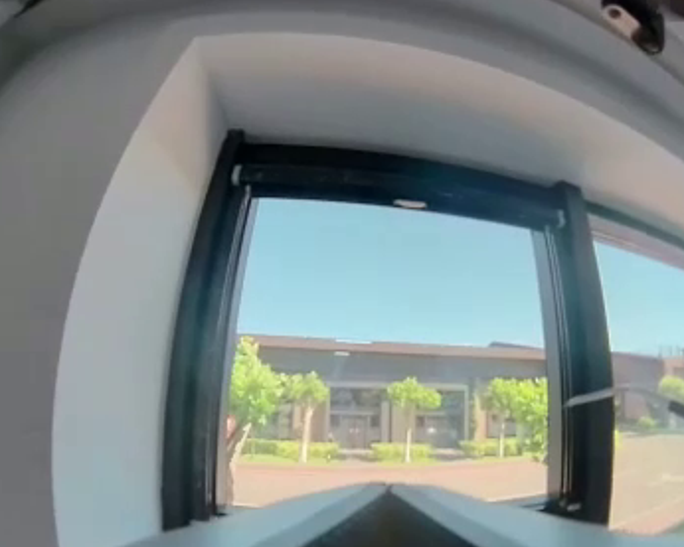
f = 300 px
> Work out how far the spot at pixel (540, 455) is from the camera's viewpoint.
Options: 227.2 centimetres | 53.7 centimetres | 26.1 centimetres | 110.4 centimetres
53.7 centimetres
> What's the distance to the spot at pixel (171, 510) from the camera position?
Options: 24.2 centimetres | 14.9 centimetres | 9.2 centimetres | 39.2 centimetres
39.2 centimetres
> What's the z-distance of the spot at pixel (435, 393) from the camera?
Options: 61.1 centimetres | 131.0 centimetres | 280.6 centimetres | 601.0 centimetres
61.1 centimetres
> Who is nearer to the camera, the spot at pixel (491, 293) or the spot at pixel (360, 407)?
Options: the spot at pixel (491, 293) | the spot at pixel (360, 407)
the spot at pixel (360, 407)
